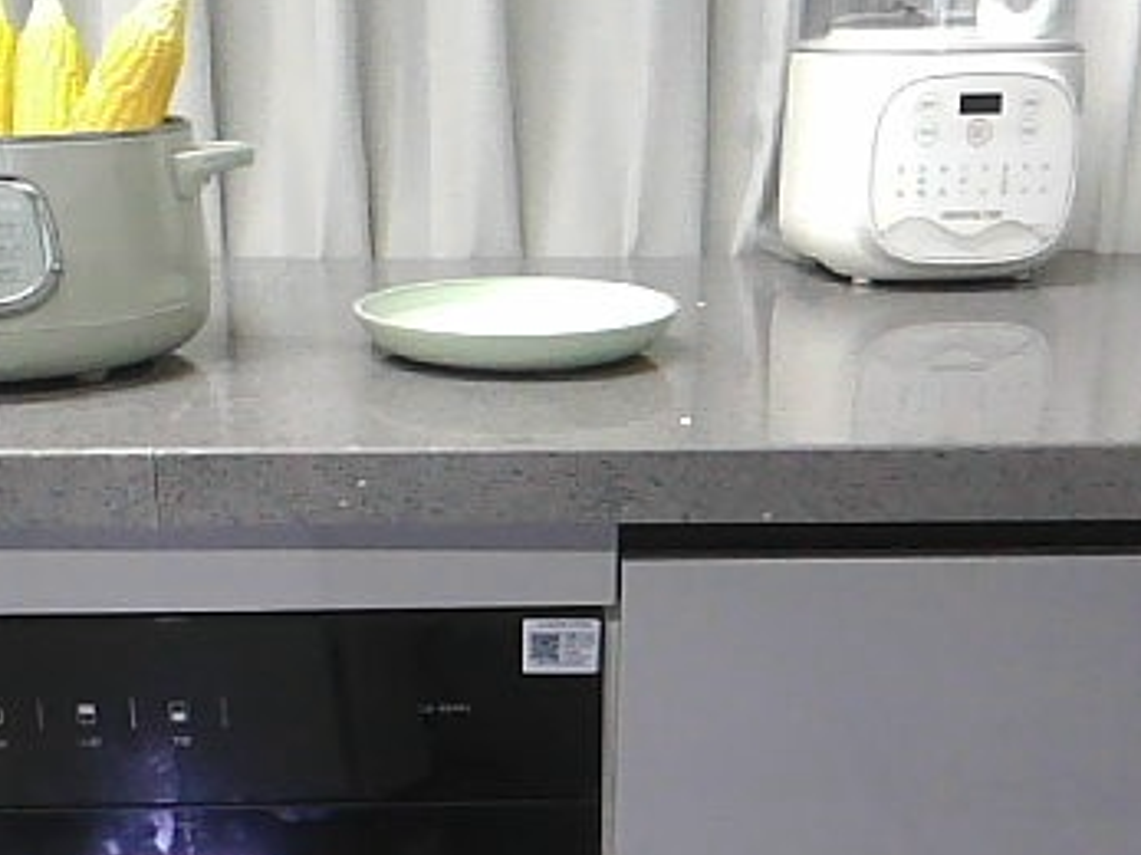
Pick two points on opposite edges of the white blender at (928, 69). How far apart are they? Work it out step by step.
True span ≈ 20.6 cm
Endpoints: (790, 69), (1080, 69)
Span in the image = 1080 - 790 = 290 px
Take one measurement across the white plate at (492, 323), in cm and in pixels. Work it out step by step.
True span ≈ 17.5 cm
Endpoints: (366, 323), (665, 323)
Span in the image = 665 - 366 = 299 px
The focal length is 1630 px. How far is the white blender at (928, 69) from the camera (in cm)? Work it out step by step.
Depth = focal length · true span / span in the image = 1630 · 20.6 / 290 = 115.8 cm
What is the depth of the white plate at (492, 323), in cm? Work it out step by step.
Depth = focal length · true span / span in the image = 1630 · 17.5 / 299 = 95.4 cm
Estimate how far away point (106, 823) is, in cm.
87.5
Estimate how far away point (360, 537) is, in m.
0.82
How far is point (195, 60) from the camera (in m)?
1.33
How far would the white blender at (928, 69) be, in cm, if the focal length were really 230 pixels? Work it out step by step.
Depth = focal length · true span / span in the image = 230 · 20.6 / 290 = 16.3 cm
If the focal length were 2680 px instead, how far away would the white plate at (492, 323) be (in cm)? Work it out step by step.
Depth = focal length · true span / span in the image = 2680 · 17.5 / 299 = 156.9 cm
